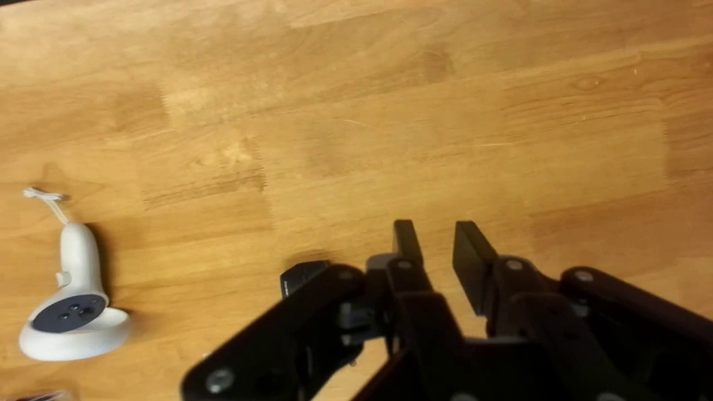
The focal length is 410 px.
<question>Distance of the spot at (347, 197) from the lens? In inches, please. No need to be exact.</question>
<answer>Approximately 17 in.</answer>
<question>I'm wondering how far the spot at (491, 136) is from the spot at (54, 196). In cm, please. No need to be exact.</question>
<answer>I'd say 46 cm.</answer>
